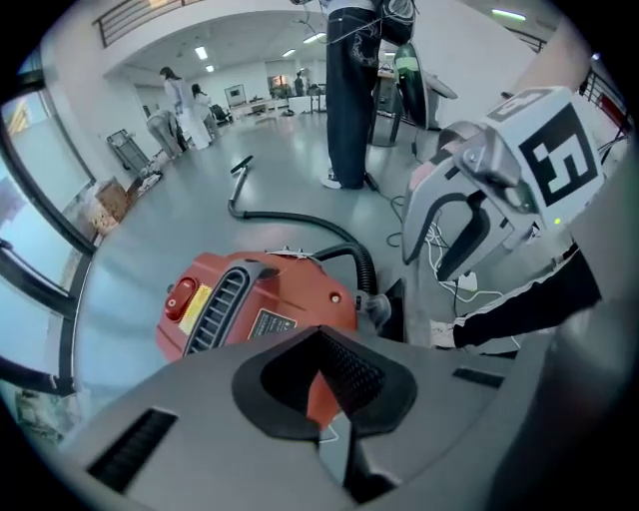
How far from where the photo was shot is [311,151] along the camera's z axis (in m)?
1.29

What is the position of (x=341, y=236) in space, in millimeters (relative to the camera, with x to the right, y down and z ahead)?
(112, -81, 695)

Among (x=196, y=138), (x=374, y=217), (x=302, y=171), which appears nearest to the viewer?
(x=374, y=217)

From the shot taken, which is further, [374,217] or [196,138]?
[196,138]

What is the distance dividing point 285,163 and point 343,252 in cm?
113.2

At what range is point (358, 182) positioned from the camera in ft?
2.93

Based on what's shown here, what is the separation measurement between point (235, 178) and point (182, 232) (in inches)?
24.16

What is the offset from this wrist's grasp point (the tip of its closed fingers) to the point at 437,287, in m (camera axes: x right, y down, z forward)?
(0.542, 0.106, 0.468)

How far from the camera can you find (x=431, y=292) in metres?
0.57

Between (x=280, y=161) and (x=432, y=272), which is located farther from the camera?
(x=280, y=161)

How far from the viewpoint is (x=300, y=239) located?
71.9cm

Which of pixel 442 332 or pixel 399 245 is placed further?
pixel 399 245

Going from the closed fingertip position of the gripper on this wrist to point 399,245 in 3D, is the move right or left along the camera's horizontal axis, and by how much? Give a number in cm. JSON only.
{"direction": "right", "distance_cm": 41.0}

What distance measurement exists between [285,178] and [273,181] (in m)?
0.09

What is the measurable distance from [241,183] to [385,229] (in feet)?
3.52

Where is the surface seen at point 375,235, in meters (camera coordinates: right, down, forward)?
(0.296, -0.094, 0.739)

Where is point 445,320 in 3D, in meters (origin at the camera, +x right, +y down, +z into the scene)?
(0.541, 0.286, 0.495)

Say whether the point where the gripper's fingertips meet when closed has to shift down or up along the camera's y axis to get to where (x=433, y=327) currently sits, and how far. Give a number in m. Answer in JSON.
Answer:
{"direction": "down", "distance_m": 0.205}

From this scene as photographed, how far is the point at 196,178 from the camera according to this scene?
1225 mm

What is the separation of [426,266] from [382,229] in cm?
29.5

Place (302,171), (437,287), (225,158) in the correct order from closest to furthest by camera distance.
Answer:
(437,287) → (302,171) → (225,158)

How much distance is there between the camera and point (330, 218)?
2.632ft

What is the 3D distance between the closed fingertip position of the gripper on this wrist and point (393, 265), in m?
0.64

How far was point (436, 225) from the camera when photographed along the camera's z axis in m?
0.78

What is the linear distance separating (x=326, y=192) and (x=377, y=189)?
13.34 inches

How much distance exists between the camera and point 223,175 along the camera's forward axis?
1.17m

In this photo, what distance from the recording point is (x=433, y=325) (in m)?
0.42
